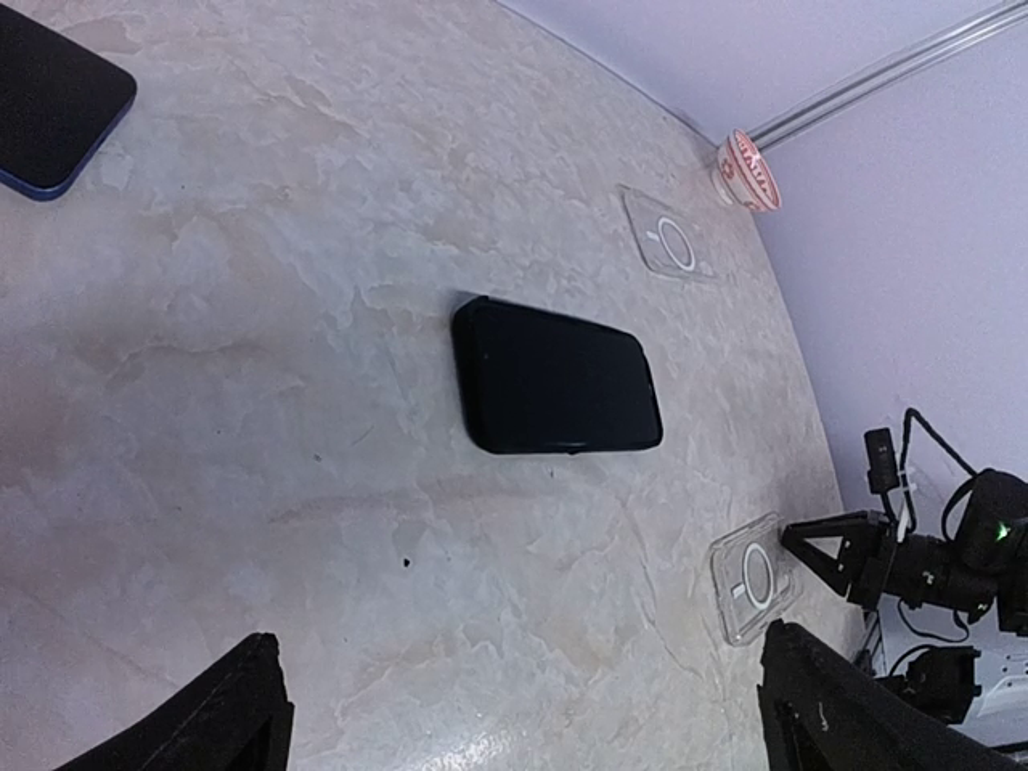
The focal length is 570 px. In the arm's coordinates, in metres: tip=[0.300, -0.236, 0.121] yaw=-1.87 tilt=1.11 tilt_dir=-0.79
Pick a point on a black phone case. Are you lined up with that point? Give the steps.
Black phone case: at (473, 357)
Where the gripper would land if lowered straight down: (292, 646)
Gap right in the image ≈ 0.067 m
Gap up in the image ≈ 0.131 m
Image right, in the arm's axes = (cos(yaw), sin(yaw)) = (cos(-1.87), sin(-1.87)) = (-0.295, -0.956)
Image up, in the arm's axes = (-sin(yaw), cos(yaw)) = (0.956, -0.295)
Move = gap right × image right + gap up × image up = 0.067 × (-0.295, -0.956) + 0.131 × (0.956, -0.295) = (0.105, -0.103) m
Target = tip + move = (0.300, -0.236) + (0.105, -0.103) = (0.405, -0.339) m
Distance to move = √(0.105² + (-0.103)²) = 0.147 m
Lined up (within 0.02 m)? 0.147 ≥ 0.02, so no
